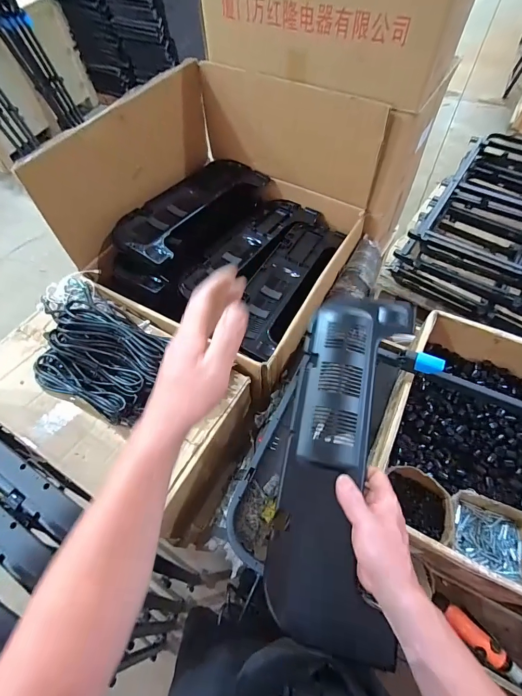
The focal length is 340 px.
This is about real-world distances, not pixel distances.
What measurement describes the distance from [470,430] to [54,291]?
105.5cm

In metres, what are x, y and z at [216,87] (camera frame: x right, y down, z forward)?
(-0.117, -0.676, 0.883)

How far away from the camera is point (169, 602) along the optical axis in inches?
47.20

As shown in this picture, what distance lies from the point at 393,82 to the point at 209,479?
917 mm

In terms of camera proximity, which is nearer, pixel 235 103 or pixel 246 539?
pixel 246 539

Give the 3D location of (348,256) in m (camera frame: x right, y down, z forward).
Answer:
(0.243, -0.253, 0.943)

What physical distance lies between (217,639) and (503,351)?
2.967 ft

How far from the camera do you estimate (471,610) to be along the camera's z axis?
706mm

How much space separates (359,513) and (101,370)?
55.0cm

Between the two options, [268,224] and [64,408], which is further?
[268,224]

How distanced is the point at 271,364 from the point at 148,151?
0.629 m

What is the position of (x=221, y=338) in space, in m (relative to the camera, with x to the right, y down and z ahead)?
(-0.037, -0.009, 0.320)

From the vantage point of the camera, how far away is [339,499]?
440 mm

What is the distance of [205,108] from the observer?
950mm

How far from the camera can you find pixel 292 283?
0.898 metres

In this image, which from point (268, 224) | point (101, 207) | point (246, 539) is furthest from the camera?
point (268, 224)

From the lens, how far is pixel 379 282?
1.859 m

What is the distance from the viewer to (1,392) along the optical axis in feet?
2.317

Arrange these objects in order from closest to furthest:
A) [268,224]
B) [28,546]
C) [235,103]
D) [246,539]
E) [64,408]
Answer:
[28,546] < [246,539] < [64,408] < [235,103] < [268,224]

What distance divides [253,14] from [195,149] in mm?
359

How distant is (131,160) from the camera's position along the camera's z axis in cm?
82.1

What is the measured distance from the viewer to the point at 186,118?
0.916m
